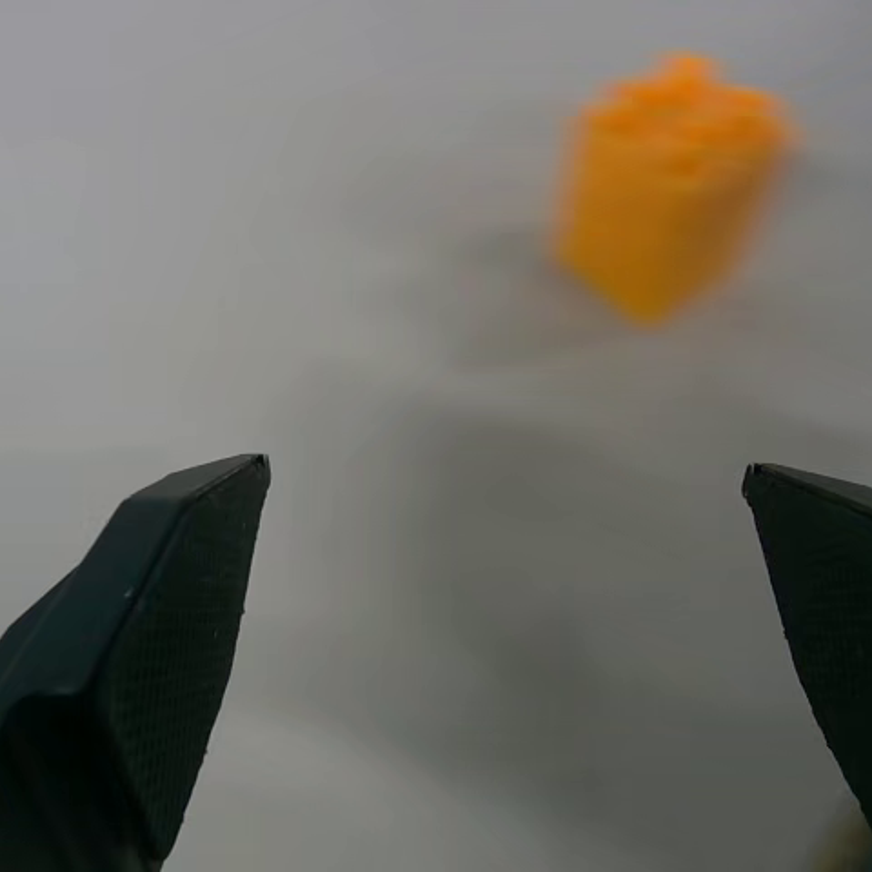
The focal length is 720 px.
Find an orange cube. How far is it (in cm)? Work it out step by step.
Location: (678, 153)
Opposite edges: (597, 293), (719, 82)
Size in pixels = √((719 - 597)² + (293 - 82)²) = 244 px
True size ≈ 4.7 cm
Distance = focal length · true size / size in pixels = 720 · 4.7 / 244 = 13.9 cm
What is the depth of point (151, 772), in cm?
6.4
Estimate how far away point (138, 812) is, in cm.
6.2
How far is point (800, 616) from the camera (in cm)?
8.7
